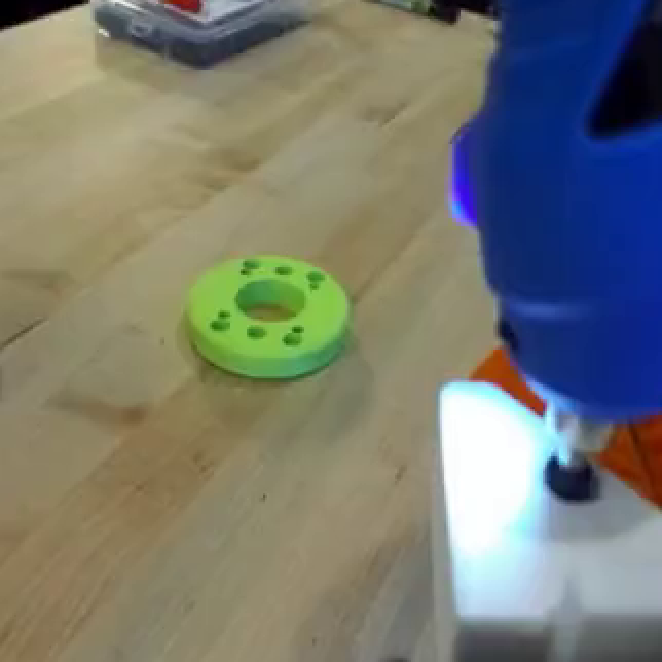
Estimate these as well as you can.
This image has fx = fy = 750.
Width of the green disc at (268, 303) please.
=> 3.3 inches
Estimate the camera's range to the green disc at (268, 303).
=> 17.0 inches
